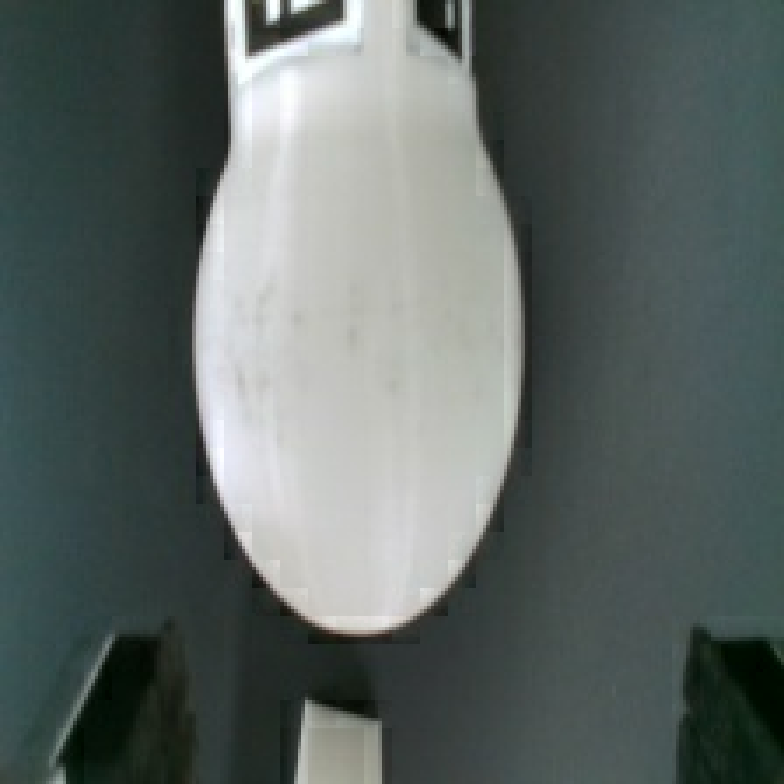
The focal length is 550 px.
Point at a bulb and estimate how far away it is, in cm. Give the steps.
Location: (358, 337)
Opposite edges: (197, 316), (519, 316)
Apparent size = 519 − 197 = 322 px
Actual size ≈ 5.5 cm
Distance from the camera = focal length × actual size / apparent size = 550 × 5.5 / 322 = 9.4 cm
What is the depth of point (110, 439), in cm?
13.6
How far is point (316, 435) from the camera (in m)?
0.09
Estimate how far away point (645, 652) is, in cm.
15.2
